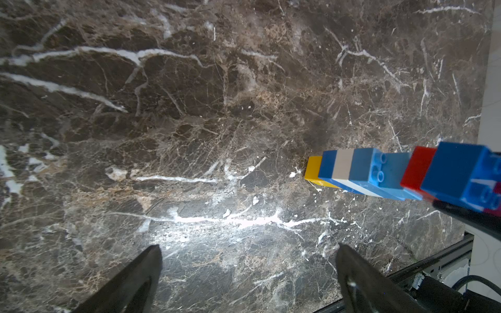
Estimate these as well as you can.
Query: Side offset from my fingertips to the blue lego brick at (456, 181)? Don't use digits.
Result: One hundred twenty-one millimetres to the right.
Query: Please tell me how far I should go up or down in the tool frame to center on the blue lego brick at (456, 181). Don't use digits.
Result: Thirty millimetres up.
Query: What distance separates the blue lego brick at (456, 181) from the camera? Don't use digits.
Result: One hundred two millimetres.
